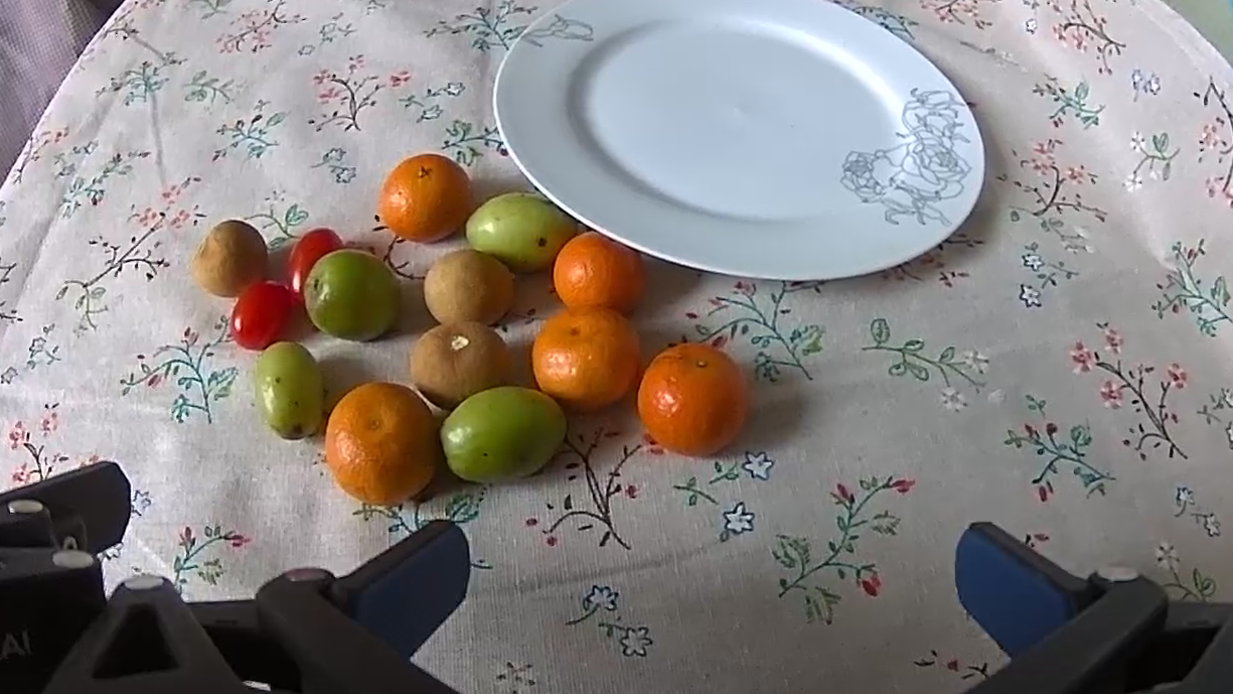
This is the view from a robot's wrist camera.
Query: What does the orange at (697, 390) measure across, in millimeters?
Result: 32 mm
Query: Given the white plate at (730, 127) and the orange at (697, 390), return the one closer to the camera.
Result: the orange
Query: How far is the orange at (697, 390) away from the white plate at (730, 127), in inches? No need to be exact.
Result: 5 in
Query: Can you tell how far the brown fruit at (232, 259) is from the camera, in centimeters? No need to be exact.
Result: 22 cm
